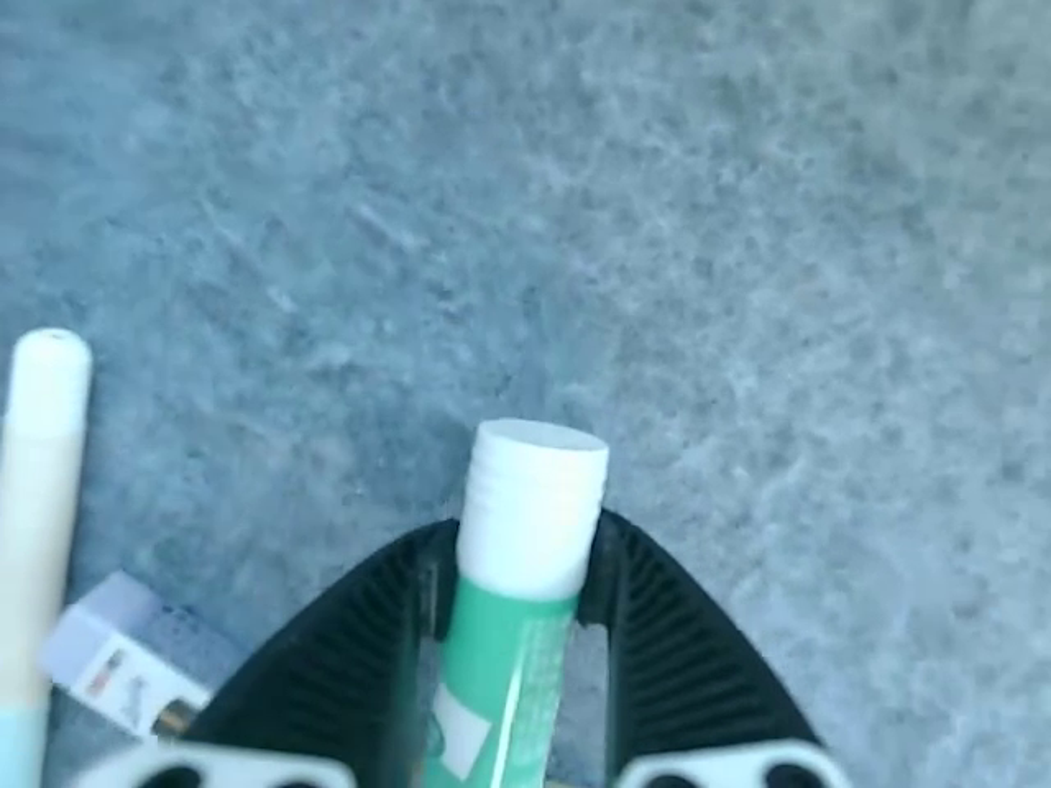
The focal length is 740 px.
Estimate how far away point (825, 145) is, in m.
0.122
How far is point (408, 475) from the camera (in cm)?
13.6
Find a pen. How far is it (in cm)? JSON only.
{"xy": [41, 476], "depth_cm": 12.8}
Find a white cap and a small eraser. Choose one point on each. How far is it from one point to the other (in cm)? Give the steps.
White cap: at (531, 476), depth ≈ 10.9 cm
Small eraser: at (107, 665), depth ≈ 13.0 cm
Offset in the image plane ≈ 8.3 cm
Depth offset = 13.0 - 10.9 = 2.1 cm
Total distance = √(offset in the image plane² + depth offset²) = √(8.3² + 2.1²) = 8.6 cm
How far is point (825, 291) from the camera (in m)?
0.127
